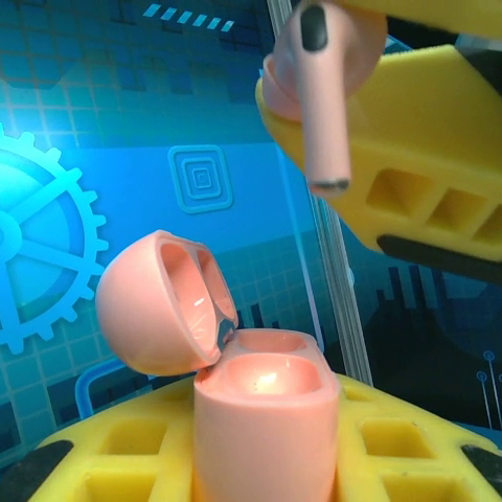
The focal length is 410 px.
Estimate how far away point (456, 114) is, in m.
0.078
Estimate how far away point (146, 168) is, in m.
0.637
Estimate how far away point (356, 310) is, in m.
0.871
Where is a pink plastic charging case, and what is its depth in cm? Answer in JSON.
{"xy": [165, 302], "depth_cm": 5.0}
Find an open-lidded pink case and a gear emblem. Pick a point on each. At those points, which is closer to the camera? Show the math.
Open-lidded pink case: at (274, 407), depth ~ 4.8 cm
Gear emblem: at (12, 261), depth ~ 50.2 cm
Depths: 4.8 < 50.2
Closer: open-lidded pink case
